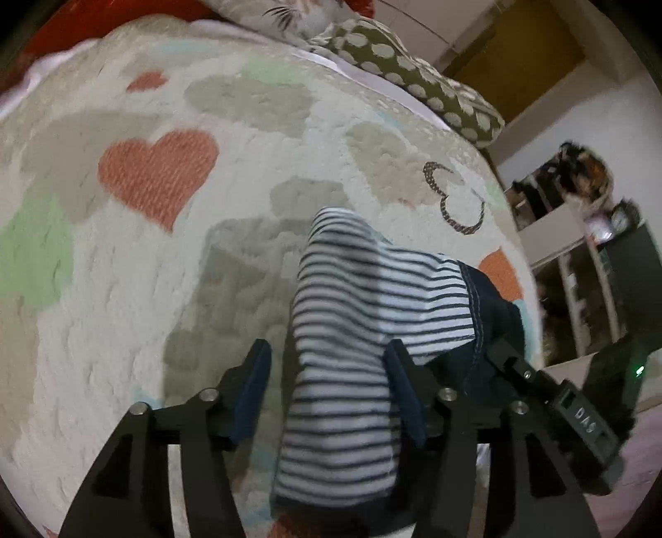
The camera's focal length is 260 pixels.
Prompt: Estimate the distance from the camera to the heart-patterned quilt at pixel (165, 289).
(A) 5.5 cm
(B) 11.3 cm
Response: (B) 11.3 cm

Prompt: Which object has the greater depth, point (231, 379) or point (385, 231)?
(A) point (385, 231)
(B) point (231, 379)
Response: (A) point (385, 231)

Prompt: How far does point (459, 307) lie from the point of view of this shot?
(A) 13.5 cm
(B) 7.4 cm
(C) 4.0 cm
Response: (A) 13.5 cm

